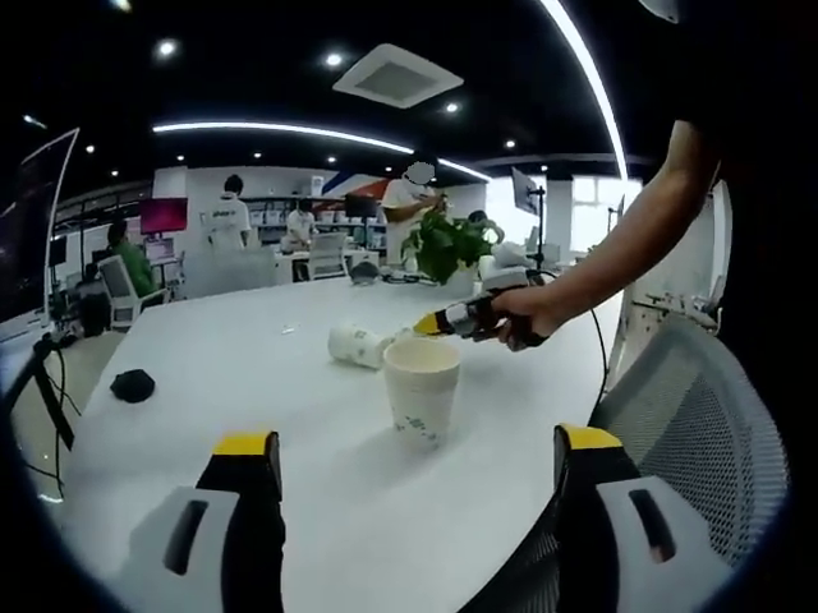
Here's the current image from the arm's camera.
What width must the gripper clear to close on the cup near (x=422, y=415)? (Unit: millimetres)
61mm.
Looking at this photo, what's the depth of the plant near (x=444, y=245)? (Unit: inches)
33.0in.
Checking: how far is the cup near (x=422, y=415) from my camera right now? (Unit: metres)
0.234m.
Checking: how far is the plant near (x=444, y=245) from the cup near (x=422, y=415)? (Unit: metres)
0.674m.
